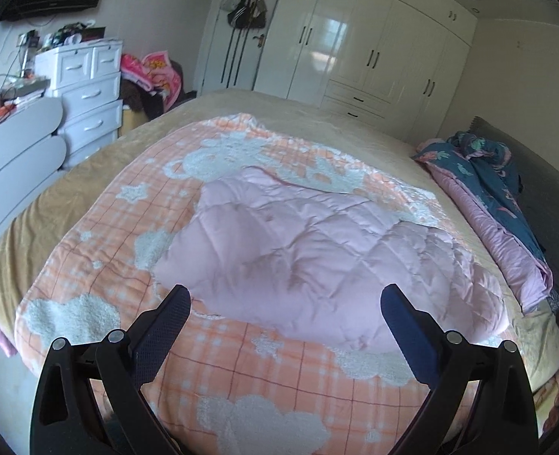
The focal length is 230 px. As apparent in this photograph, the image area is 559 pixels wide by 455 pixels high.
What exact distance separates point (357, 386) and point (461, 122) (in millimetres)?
3038

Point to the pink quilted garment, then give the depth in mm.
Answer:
(315, 255), 255 mm

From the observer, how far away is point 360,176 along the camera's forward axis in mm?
744

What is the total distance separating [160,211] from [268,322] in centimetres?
28.3

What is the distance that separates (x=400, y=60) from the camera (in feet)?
6.29

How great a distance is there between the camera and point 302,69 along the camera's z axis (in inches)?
85.65

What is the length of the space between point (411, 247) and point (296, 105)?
1.41 meters

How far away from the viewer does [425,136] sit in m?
2.46

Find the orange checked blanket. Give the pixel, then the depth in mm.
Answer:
(254,381), 220 mm

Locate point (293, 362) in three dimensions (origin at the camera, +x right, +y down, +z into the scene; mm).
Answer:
(16, 163, 249)

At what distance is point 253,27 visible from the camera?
85.32 inches

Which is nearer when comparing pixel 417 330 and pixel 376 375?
pixel 417 330

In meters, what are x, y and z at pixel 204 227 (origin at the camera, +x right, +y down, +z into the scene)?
(-0.073, 0.000, 0.220)

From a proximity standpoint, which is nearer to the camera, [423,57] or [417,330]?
[417,330]

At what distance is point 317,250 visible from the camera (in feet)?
0.86

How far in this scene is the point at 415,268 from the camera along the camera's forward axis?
0.29 meters

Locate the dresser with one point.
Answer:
(87, 95)

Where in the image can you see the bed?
(37,225)

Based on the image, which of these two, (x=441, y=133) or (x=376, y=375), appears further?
(x=441, y=133)

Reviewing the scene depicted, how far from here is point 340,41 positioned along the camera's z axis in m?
1.90

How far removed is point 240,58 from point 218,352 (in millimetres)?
3335
